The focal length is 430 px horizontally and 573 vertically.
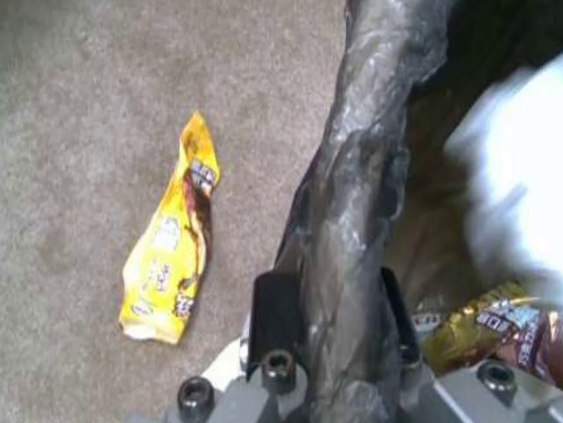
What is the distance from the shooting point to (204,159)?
0.499 m

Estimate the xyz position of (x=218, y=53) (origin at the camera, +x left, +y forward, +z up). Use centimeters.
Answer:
(8.8, 60.8, 16.4)

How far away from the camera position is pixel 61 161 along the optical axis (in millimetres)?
506

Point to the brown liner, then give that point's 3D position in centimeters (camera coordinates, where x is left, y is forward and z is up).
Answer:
(376, 104), at (-2.4, 11.1, 2.0)

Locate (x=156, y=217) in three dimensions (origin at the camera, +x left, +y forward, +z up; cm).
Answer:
(13.7, 47.1, -0.5)

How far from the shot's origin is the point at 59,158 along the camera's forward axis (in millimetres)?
508

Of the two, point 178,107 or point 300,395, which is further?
point 178,107

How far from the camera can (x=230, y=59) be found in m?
0.606

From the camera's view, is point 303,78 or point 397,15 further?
point 303,78

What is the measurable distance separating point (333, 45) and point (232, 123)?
18.9 cm

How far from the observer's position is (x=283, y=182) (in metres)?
0.517

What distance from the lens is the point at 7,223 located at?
464 mm

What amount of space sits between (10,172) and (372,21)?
1.658 feet

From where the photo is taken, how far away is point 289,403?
3.81 inches

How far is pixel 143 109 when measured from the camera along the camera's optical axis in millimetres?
554

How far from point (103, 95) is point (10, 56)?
0.128 m

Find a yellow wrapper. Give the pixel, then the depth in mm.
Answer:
(171,251), 452 mm

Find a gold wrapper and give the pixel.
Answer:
[503, 330]

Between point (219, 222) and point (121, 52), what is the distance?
247mm

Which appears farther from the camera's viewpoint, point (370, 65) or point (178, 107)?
point (178, 107)
